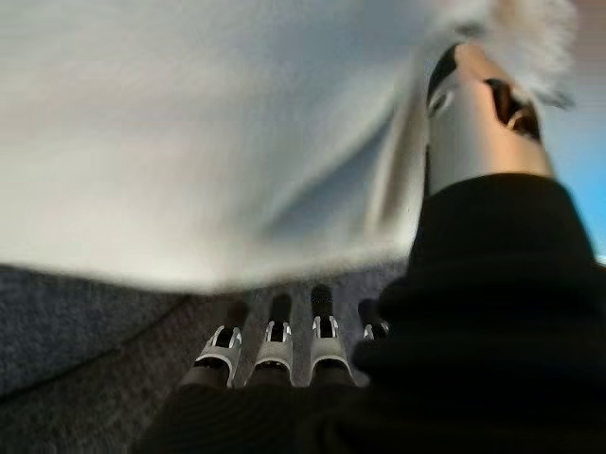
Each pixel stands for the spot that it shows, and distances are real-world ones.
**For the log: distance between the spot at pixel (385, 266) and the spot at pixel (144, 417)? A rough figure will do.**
32 cm.

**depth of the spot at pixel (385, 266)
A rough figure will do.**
37 cm.

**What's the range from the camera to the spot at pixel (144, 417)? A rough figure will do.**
30 cm.

